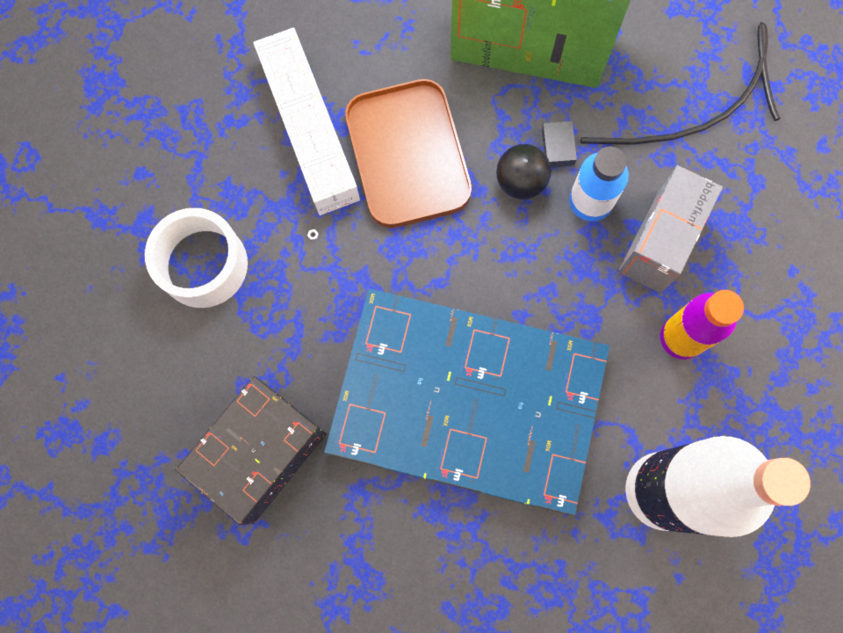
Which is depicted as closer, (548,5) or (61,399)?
(548,5)

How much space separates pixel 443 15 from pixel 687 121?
0.294 metres

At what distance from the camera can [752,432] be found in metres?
0.847

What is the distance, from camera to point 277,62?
90.1 cm

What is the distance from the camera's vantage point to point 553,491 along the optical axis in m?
0.812

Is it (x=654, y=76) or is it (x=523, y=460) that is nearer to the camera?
(x=523, y=460)

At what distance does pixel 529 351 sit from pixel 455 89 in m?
0.307

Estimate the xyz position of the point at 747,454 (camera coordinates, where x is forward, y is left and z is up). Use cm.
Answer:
(62.3, -24.0, -10.2)

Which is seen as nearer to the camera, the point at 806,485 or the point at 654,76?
the point at 806,485

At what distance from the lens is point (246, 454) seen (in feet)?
2.579

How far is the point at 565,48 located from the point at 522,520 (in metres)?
0.478

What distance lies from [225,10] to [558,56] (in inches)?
14.99

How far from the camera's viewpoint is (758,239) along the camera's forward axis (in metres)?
0.891

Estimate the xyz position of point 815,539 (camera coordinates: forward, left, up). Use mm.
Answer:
(823, -382, -216)

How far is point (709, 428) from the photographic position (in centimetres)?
84.8

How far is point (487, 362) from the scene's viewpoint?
841 mm

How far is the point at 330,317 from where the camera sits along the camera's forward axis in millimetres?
881
